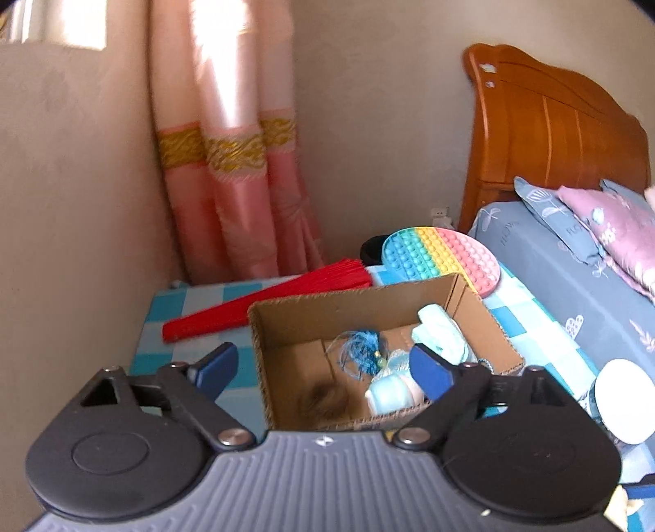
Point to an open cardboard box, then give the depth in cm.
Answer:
(483, 323), 27.9 cm

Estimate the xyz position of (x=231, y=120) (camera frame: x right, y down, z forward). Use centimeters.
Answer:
(-12.0, -20.3, 35.2)

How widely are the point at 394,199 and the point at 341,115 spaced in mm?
391

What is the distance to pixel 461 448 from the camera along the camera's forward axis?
52mm

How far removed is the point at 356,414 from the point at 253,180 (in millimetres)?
329

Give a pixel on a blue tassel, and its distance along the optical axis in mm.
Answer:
[360, 348], 308 mm

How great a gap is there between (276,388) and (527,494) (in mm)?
264

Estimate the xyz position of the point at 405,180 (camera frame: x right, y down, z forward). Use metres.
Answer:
(0.313, -0.363, 1.099)

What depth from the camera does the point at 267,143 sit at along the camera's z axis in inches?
18.76

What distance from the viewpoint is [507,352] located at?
24.2 cm

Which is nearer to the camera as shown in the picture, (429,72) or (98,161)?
(98,161)

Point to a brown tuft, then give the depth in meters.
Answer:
(323, 403), 0.266 meters

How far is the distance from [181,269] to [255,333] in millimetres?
374

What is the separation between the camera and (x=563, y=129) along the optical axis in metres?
0.88

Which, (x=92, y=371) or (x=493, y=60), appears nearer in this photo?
(x=92, y=371)

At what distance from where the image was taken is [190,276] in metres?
0.56

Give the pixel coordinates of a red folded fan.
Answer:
(266,294)

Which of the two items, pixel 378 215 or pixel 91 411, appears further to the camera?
pixel 378 215

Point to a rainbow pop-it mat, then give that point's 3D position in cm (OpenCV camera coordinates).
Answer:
(442, 252), at (19.5, -3.7, 47.3)

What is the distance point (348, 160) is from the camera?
102.1cm

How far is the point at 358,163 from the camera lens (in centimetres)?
103.5

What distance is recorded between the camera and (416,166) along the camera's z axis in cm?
107.1

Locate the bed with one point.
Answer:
[573, 262]
